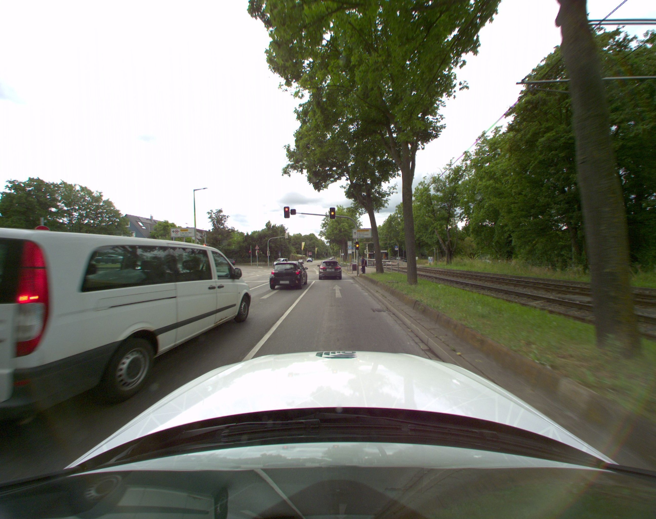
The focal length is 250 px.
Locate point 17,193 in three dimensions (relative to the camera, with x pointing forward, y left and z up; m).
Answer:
(30.02, 38.53, 7.74)

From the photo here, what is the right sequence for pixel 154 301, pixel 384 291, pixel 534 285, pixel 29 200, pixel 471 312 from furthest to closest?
pixel 29 200 > pixel 534 285 > pixel 384 291 > pixel 471 312 > pixel 154 301

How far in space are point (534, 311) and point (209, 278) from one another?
695 centimetres

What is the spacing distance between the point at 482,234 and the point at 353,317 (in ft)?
108

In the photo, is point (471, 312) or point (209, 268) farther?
point (471, 312)

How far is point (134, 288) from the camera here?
2.86m

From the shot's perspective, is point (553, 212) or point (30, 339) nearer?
point (30, 339)

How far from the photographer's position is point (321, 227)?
62.9m

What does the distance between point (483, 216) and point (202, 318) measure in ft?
102

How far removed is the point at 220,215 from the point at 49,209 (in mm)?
25153

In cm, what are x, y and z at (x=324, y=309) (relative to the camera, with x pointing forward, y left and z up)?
(745, 26, -153)

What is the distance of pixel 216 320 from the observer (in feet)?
15.9

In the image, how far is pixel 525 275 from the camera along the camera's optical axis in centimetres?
1584

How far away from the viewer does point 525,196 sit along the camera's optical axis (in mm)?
17849

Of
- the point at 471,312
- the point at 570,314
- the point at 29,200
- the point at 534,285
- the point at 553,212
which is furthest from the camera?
the point at 29,200

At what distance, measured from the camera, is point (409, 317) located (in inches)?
228

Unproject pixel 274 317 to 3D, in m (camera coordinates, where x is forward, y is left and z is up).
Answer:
(6.53, 1.55, -1.57)

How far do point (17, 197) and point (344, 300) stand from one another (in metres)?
45.1

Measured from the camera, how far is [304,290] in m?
12.2

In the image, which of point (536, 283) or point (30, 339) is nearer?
point (30, 339)

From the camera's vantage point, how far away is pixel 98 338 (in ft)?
7.91

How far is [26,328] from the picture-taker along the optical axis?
1993 mm

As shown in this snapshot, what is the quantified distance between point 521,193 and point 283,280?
746 inches
